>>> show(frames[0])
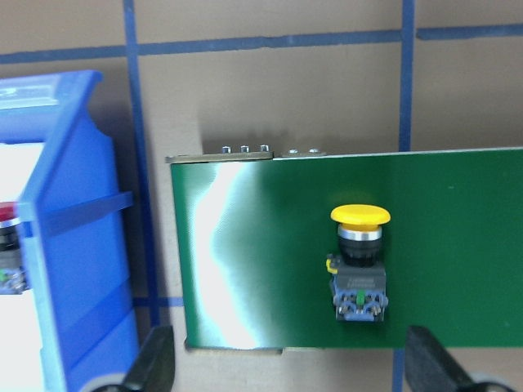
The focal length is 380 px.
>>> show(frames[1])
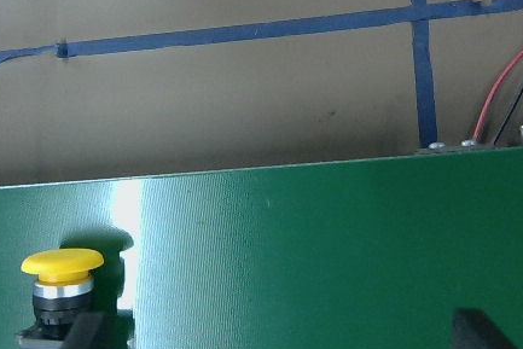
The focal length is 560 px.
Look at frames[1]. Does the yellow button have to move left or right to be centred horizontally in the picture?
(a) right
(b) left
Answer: a
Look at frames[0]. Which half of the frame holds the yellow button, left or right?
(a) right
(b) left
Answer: a
